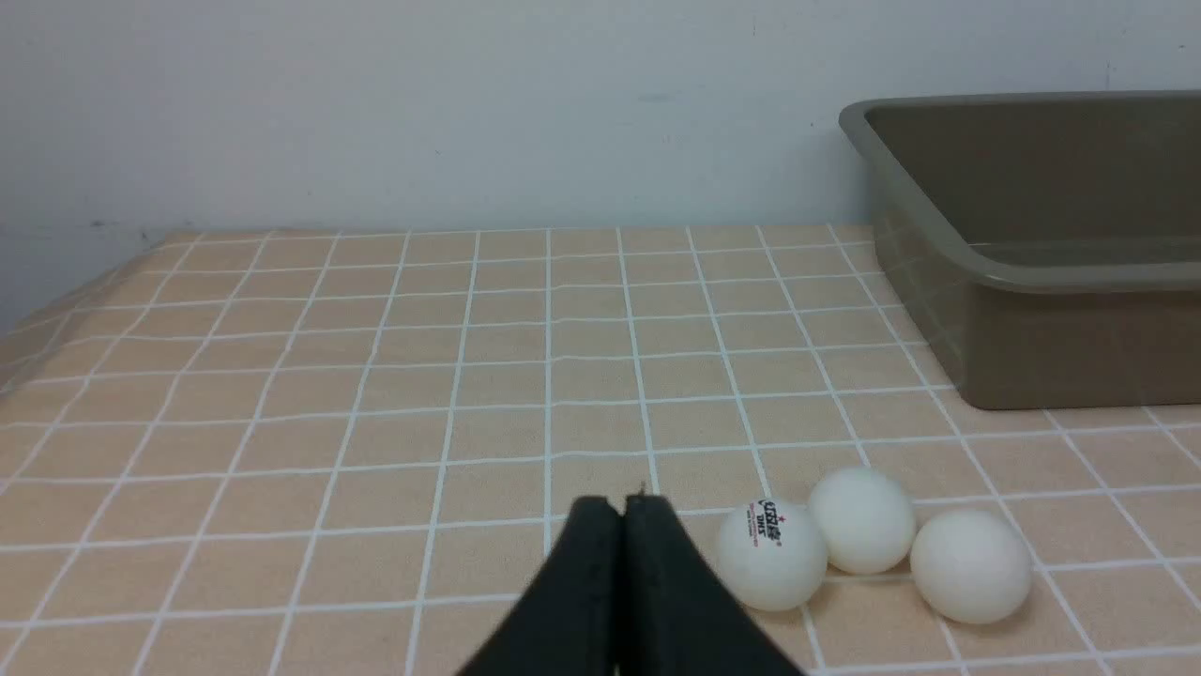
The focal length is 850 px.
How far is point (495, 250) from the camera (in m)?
0.553
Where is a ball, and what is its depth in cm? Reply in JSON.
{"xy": [969, 557], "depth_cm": 28.5}
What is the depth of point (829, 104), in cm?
53.9
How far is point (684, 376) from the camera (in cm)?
43.0
